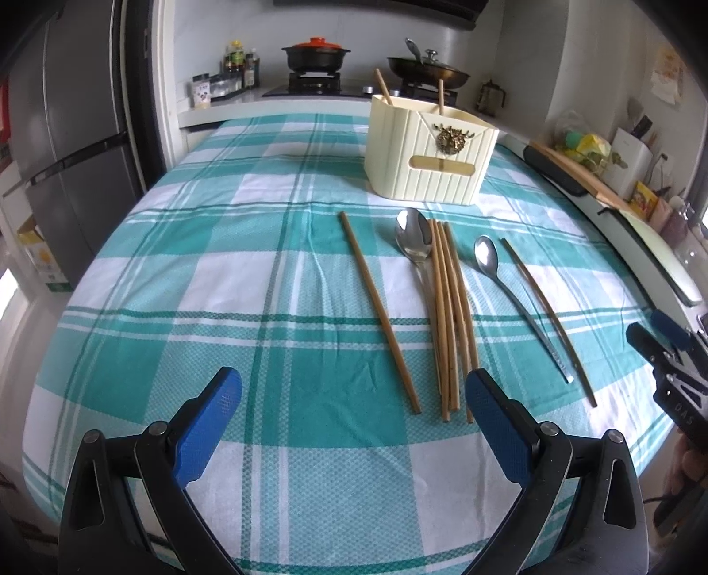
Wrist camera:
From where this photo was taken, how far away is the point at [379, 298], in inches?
Its depth is about 8.8 inches.
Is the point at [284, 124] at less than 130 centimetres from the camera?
yes
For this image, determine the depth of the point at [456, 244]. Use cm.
It's 29.5 centimetres away.
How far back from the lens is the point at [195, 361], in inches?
Its depth is about 6.7 inches.
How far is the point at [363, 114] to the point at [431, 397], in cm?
About 74.3 centimetres apart.
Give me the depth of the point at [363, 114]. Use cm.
It's about 64.7 centimetres away.
